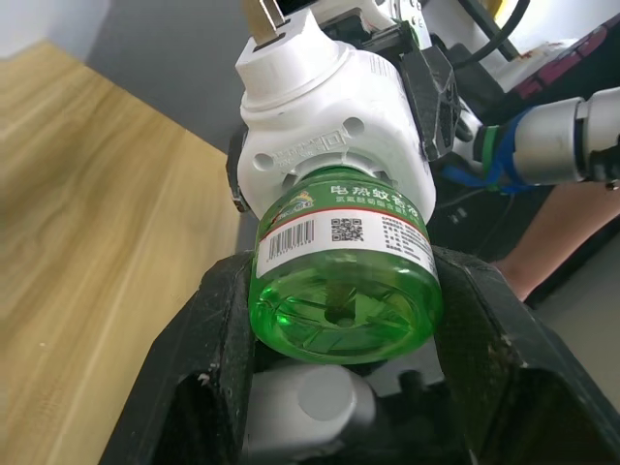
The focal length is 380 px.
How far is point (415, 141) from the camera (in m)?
0.102
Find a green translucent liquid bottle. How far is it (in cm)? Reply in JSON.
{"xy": [345, 291], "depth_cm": 7.2}
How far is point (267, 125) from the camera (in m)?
0.099
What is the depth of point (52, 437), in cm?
24.9
